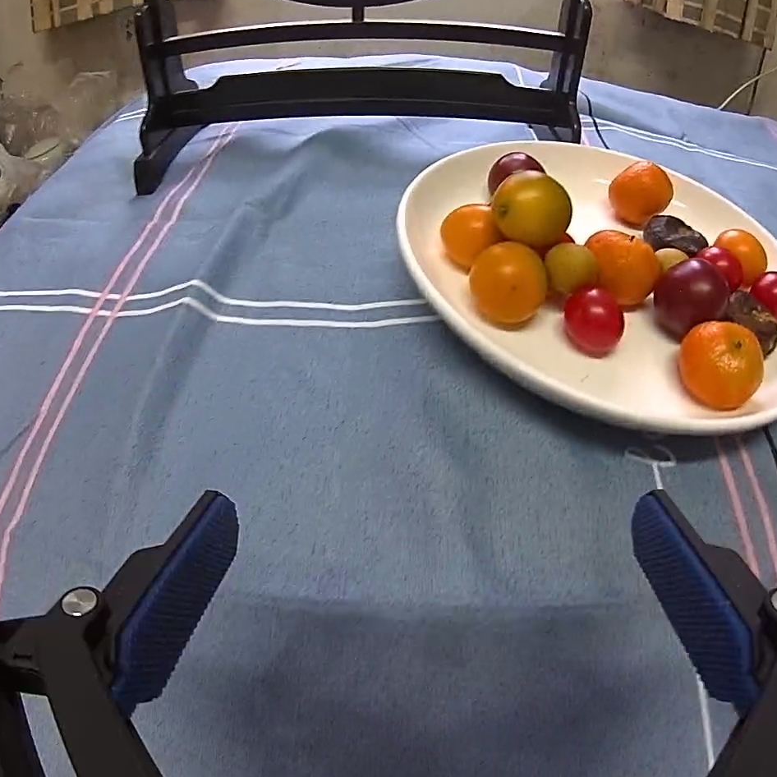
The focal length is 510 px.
If the photo were flipped upside down, which of the yellow-green tomato at (531, 207) or the black-framed round painted screen at (359, 90) would end up nearer the top edge?
The yellow-green tomato
If the left and right halves of the photo were swapped, would the yellow-green tomato at (531, 207) end up in the left half?
Yes
Would a right-to-left scan of this photo reach the yellow-green tomato at (531, 207) before the black-framed round painted screen at (359, 90)?
Yes
Dragging both straight at the camera, does the yellow-green tomato at (531, 207) reach it before the black-framed round painted screen at (359, 90)?
Yes
